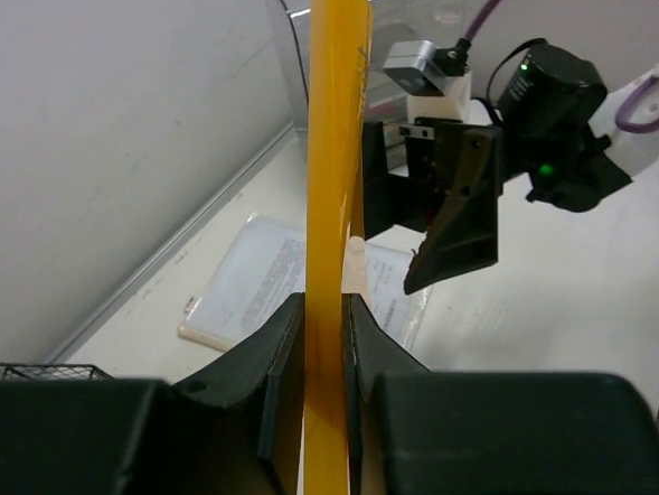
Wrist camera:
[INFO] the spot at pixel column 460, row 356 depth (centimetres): 56.7
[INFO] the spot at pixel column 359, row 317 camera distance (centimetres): 11.6
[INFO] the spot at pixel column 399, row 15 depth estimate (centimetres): 59.7
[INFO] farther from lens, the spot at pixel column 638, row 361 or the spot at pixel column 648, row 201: spot at pixel column 648, row 201
